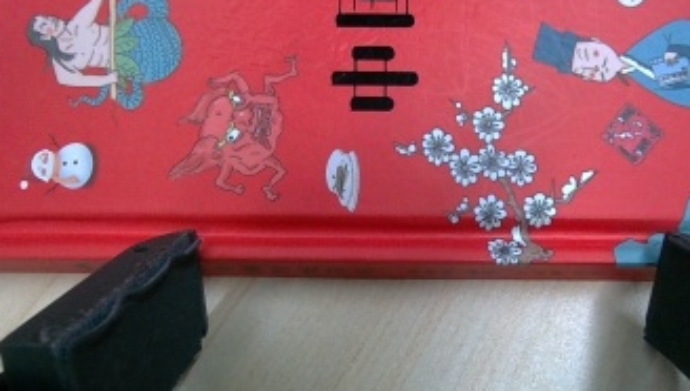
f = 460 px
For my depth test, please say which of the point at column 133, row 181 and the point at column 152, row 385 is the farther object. the point at column 133, row 181
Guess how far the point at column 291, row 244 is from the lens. 0.089 meters
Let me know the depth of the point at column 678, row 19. 0.087 meters
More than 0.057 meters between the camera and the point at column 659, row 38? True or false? true
